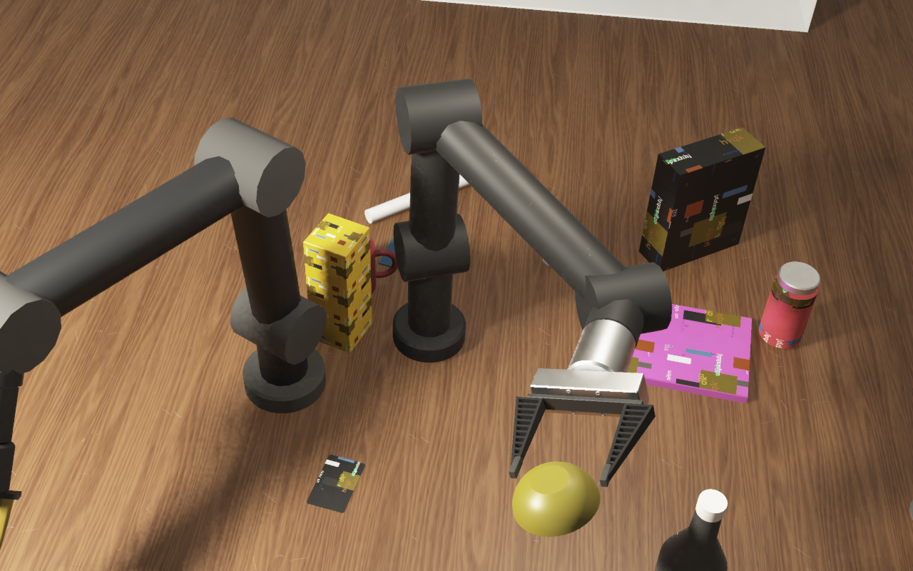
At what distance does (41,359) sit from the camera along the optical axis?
1255 millimetres

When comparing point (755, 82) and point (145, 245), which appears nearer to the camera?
point (145, 245)

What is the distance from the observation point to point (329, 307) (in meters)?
1.680

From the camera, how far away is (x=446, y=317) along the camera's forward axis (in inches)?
66.91

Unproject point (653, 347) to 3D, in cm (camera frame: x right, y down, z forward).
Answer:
(30.2, 9.6, 174.2)

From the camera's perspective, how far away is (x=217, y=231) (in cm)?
191.9

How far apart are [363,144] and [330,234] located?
518mm

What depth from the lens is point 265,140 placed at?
1.343m

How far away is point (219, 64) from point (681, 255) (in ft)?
3.328

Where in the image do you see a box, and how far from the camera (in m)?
(700,198), 1.803 m

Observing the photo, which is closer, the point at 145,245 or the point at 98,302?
the point at 145,245

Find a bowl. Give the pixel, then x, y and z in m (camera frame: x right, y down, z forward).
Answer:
(555,499), at (0.099, 0.214, 1.141)

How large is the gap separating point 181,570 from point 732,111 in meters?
1.372

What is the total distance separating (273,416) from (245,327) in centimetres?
15.3

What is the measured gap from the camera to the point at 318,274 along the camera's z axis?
64.62 inches

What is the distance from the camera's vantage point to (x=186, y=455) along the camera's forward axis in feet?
5.194

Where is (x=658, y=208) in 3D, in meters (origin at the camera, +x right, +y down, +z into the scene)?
(0.324, -0.124, 1.822)

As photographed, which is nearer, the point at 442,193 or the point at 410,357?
the point at 442,193

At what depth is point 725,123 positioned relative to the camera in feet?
7.200
